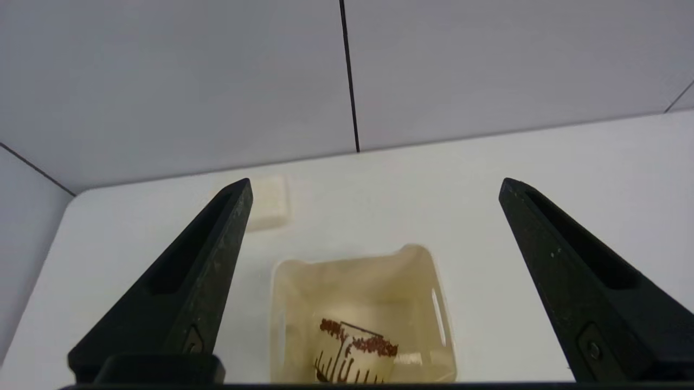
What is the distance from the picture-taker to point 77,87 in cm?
34.6

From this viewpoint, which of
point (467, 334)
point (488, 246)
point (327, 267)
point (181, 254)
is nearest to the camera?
point (181, 254)

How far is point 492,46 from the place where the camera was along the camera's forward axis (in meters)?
0.346

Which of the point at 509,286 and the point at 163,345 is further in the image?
the point at 509,286

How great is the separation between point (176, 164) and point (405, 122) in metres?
0.303

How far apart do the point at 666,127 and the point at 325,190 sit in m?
0.431

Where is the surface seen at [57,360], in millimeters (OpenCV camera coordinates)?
(-300, 170, 360)

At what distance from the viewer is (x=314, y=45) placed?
33.0 cm

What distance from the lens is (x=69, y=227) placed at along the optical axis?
0.444 meters

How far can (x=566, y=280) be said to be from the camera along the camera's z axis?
0.287ft

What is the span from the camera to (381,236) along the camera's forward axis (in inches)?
15.51

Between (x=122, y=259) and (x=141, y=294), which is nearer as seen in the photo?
(x=141, y=294)

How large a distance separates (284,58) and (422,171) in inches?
8.17

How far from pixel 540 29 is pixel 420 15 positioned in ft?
0.405

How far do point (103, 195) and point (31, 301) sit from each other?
0.144 metres

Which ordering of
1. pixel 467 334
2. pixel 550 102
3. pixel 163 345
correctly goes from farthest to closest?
pixel 550 102 > pixel 467 334 > pixel 163 345

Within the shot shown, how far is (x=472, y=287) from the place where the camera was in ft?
1.165

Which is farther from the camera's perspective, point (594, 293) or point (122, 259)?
point (122, 259)

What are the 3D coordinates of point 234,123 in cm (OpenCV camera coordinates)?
(-13.1, -8.6, 40.8)

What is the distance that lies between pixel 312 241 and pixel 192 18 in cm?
24.6

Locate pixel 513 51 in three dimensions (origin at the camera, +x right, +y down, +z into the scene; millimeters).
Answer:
(170, -149, 353)

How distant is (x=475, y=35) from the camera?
0.334 meters

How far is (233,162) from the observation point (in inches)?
18.41
